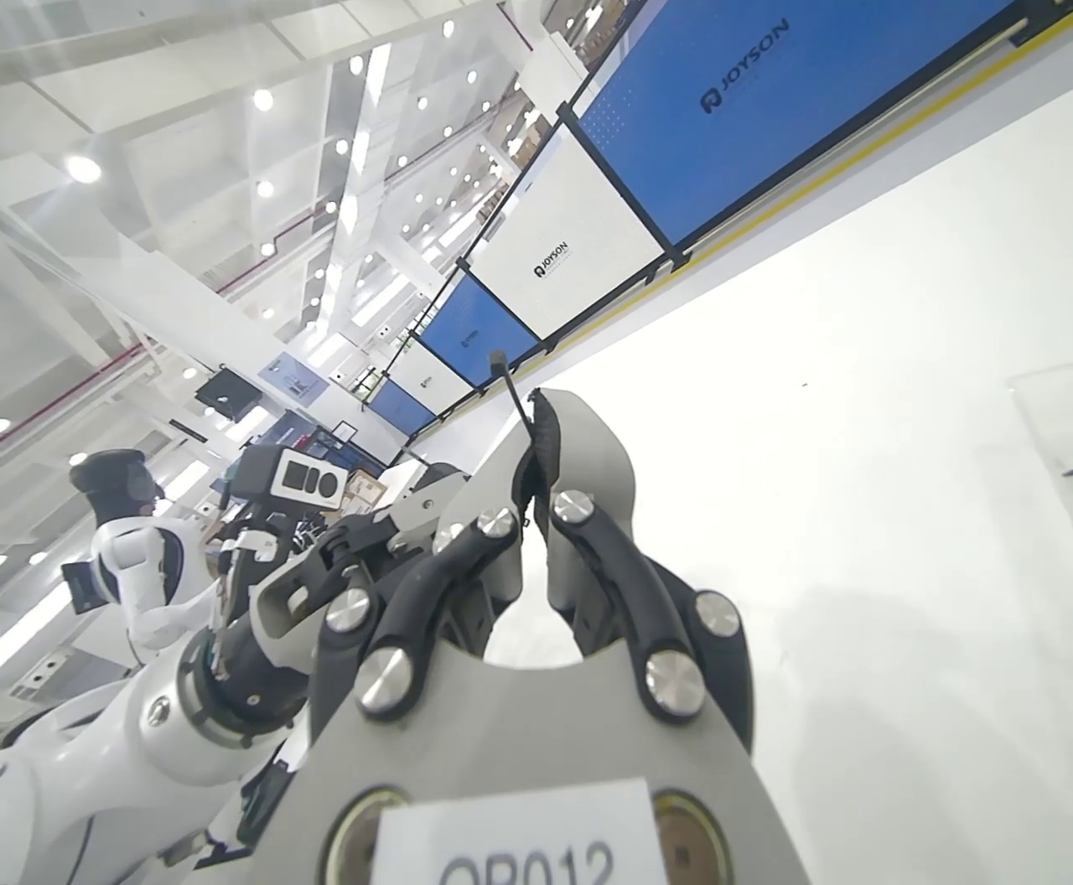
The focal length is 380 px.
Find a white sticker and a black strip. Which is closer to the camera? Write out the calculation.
White sticker: at (593, 834), depth ≈ 4.3 cm
Black strip: at (567, 115), depth ≈ 196.5 cm
Compare the depths: 4.3 < 196.5
Closer to the camera: white sticker
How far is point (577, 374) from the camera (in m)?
0.635
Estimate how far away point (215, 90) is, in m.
3.408
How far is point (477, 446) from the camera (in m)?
3.092
